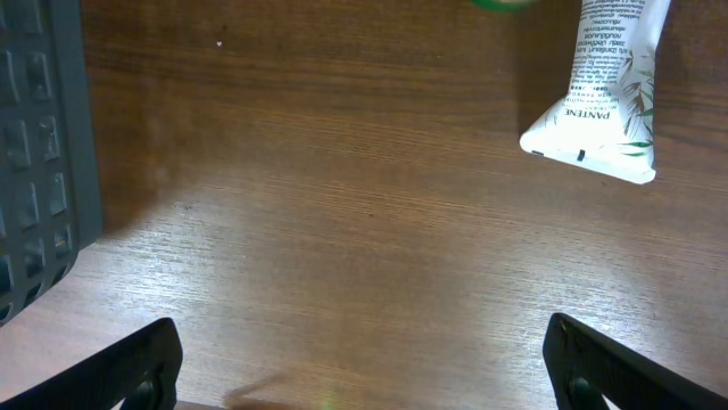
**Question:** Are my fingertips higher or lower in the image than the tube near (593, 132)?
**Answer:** lower

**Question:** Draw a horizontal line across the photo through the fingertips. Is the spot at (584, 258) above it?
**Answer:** yes

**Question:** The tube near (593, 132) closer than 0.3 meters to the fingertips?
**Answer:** yes

